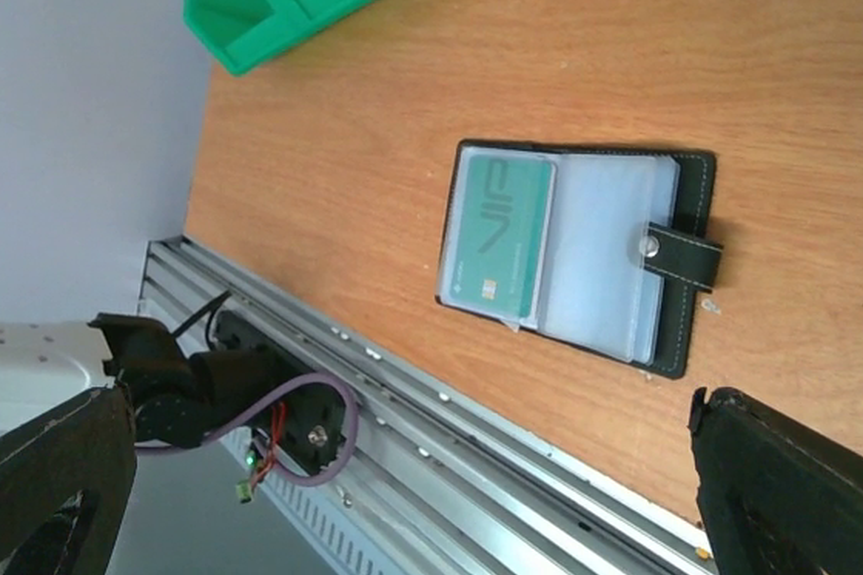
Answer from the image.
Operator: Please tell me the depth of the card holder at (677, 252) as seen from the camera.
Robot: 261 mm
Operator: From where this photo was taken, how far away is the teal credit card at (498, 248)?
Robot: 343 mm
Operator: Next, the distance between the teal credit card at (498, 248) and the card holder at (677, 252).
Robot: 104 mm
